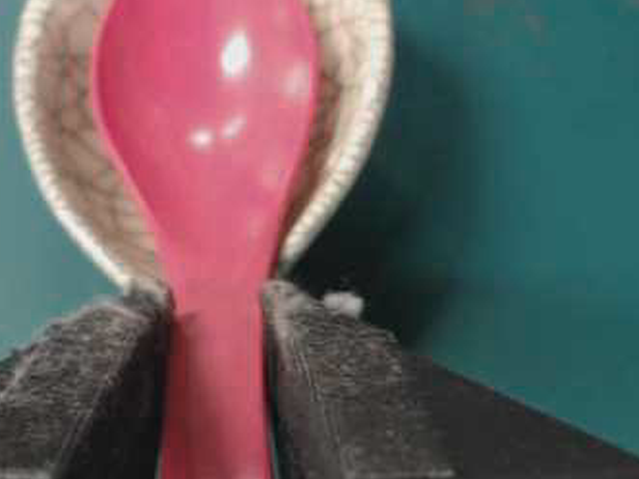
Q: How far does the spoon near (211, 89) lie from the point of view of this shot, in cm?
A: Around 20.2 centimetres.
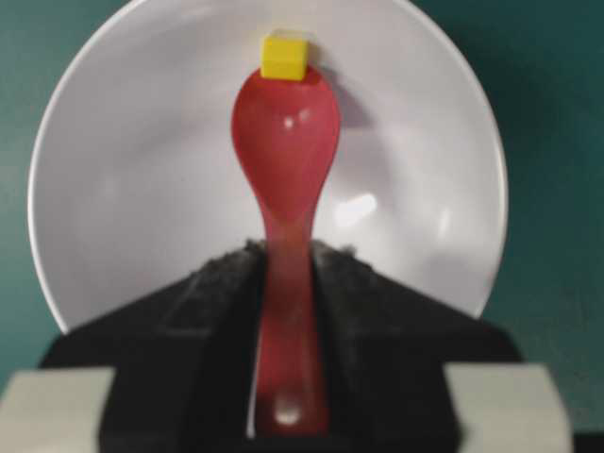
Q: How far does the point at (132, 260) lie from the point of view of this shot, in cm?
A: Around 23.1 centimetres.
